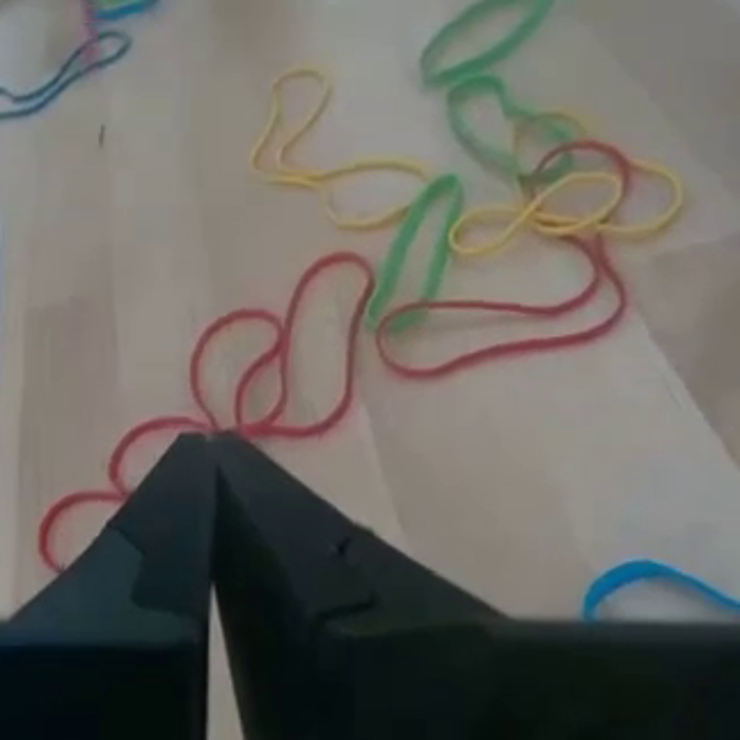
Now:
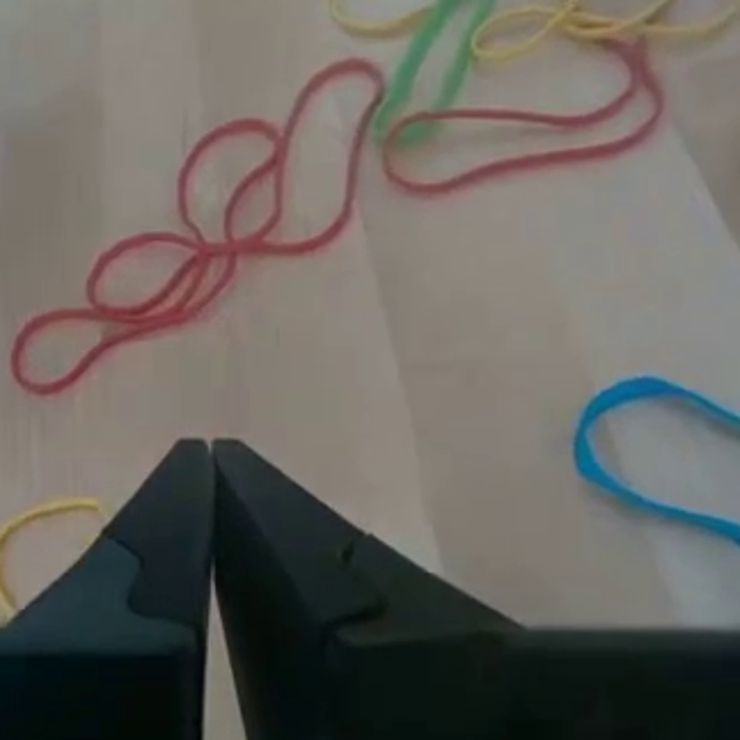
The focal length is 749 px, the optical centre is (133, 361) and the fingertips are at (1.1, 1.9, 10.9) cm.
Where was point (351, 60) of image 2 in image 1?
[341, 253]
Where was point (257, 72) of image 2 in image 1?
[256, 264]
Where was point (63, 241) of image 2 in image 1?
[84, 424]
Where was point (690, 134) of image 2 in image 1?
[654, 323]
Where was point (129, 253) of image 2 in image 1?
[147, 436]
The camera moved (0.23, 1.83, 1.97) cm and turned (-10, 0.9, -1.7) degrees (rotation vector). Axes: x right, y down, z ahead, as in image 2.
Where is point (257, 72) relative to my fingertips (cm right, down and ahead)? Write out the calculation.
Same point in image 1: (256, 264)
Lens distortion: small
Corrected for the turn = (256, 264) rotated by (10, -0.9, 1.7) degrees = (253, 131)
Disparity in y = 131 - 72 = 59 px
Pixels from centre = 131 - 361 = -230 px
Depth = (focal length * move down - pixels from centre * move ahead) / disparity = (749 * 1.83 - (-230) * 1.97) / 59 = (1370.67 - (-453.1)) / 59 = 1823.77 / 59 = 30.9 cm
Right of the camera = (x - centre x) * depth / focal length = (257 - 133) * 30.9 / 749 = 5.1 cm
Down from the camera = (y - centre y) * depth / focal length = (72 - 361) * 30.9 / 749 = -11.9 cm
Offset = (right, down, depth) - fingertips = (5.1, -11.9, 30.9) - (1.1, 1.9, 10.9) = (4.0, -13.8, 20.0) cm
Is that point where the fingertips would close? no
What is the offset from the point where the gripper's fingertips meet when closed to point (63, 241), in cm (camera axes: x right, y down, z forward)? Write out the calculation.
Same point in image 1: (84, 424)
Lens distortion: small
Corrected for the turn = (84, 424) rotated by (10, -0.9, 1.7) degrees = (72, 291)
Disparity in y = 291 - 241 = 50 px
Pixels from centre = 291 - 361 = -70 px
Depth = (focal length * move down - pixels from centre * move ahead) / disparity = (749 * 1.83 - (-70) * 1.97) / 50 = (1370.67 - (-137.9)) / 50 = 1508.57 / 50 = 30.2 cm
Right of the camera = (x - centre x) * depth / focal length = (63 - 133) * 30.2 / 749 = -2.8 cm
Down from the camera = (y - centre y) * depth / focal length = (241 - 361) * 30.2 / 749 = -4.8 cm
Offset = (right, down, depth) - fingertips = (-2.8, -4.8, 30.2) - (1.1, 1.9, 10.9) = (-3.9, -6.7, 19.3) cm
Is that point where the fingertips would close? no
